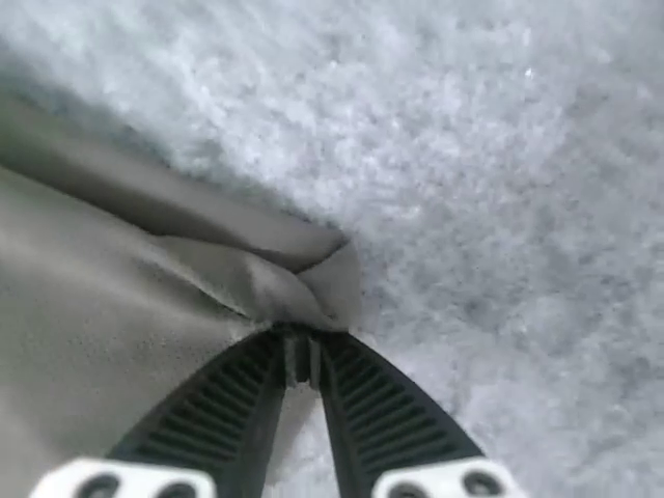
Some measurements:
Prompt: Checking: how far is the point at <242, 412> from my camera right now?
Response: 0.09 meters.

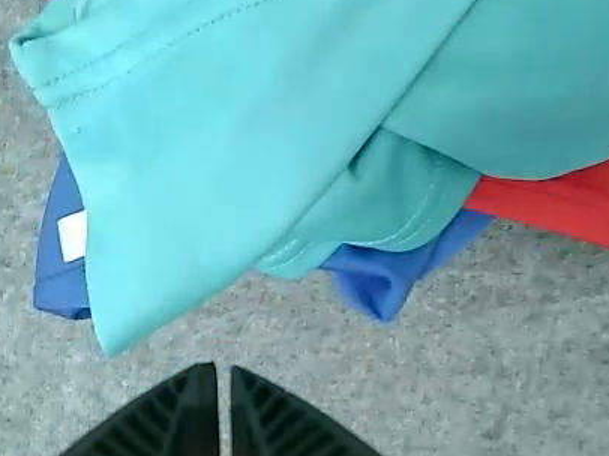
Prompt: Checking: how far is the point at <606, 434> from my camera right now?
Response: 0.25 meters.

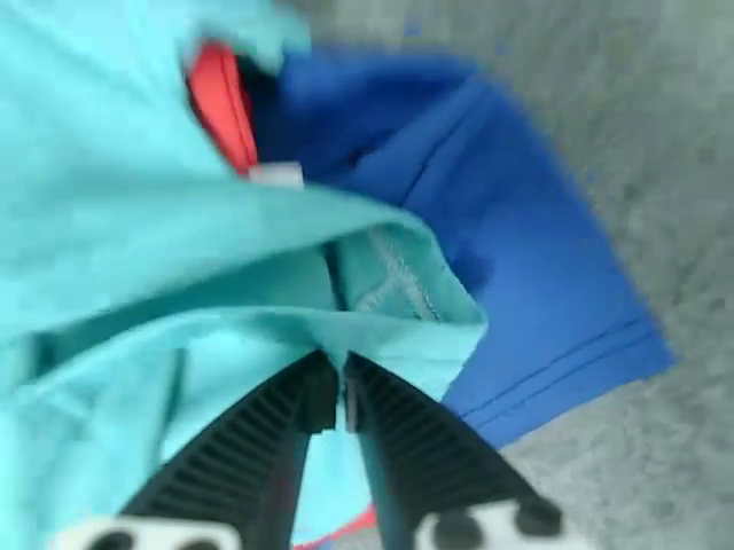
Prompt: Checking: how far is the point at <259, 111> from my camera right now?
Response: 0.15 meters.

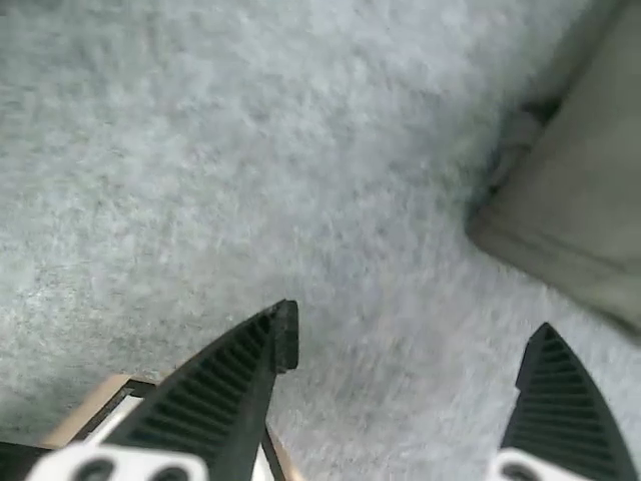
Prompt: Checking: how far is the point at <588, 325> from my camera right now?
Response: 0.24 meters.

